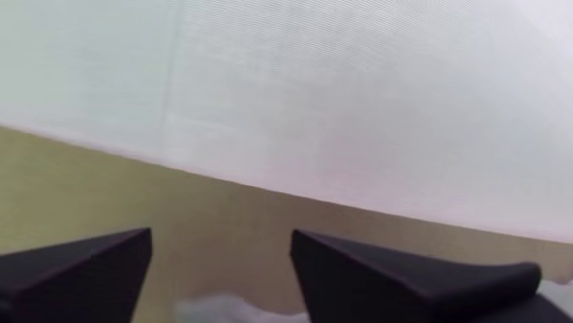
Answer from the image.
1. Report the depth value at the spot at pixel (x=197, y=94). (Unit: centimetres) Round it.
20 centimeters
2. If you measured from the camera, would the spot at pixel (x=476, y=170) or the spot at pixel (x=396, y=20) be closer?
the spot at pixel (x=396, y=20)
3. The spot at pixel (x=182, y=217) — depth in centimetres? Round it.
18 centimeters
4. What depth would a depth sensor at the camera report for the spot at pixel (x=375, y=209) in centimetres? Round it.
25 centimeters
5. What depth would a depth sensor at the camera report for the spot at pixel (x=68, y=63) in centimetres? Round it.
17 centimeters
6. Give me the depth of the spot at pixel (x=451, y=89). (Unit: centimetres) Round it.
21 centimeters
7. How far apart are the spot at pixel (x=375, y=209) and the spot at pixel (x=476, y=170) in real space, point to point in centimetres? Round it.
11 centimeters
